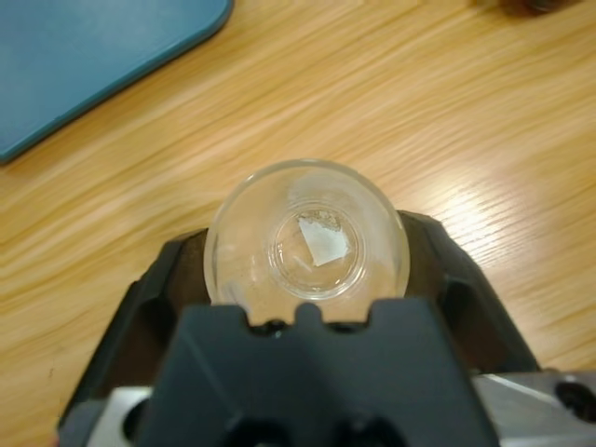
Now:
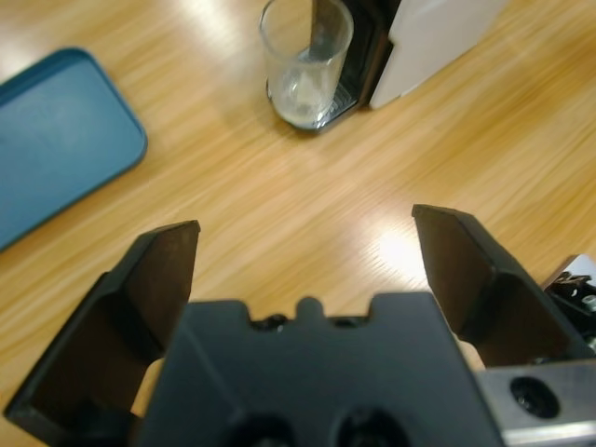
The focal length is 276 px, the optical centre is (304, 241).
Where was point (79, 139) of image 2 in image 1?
out of view
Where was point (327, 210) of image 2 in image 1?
[529, 164]
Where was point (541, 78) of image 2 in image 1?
out of view
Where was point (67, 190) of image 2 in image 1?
[111, 69]
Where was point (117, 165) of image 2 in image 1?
[185, 34]
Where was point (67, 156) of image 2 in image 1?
[115, 14]
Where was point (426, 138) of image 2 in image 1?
out of view
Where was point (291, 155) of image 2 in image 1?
[485, 49]
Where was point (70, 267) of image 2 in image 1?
[110, 190]
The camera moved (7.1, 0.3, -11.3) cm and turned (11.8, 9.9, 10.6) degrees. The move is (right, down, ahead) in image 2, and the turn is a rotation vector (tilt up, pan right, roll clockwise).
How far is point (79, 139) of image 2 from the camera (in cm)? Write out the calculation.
In image 1: out of view, so can't triangulate
Depth ≈ 29.6 cm
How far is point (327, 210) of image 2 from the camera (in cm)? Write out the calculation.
In image 1: (529, 164)
Lens distortion: small
Without the rotation = (529, 164) rotated by (-11.8, -9.9, -10.6) degrees = (441, 198)
Disparity in x = 441 − 327 = 114 px
Pixels from centre = 441 − 304 = 137 px
Depth = (focal length × move right − pixels from centre × move ahead) ÷ disparity = (276 × 7.1 − 137 × (-11.3)) ÷ 114 = (1959.6 − (-1548.1)) ÷ 114 = 3507.7 ÷ 114 = 30.8 cm
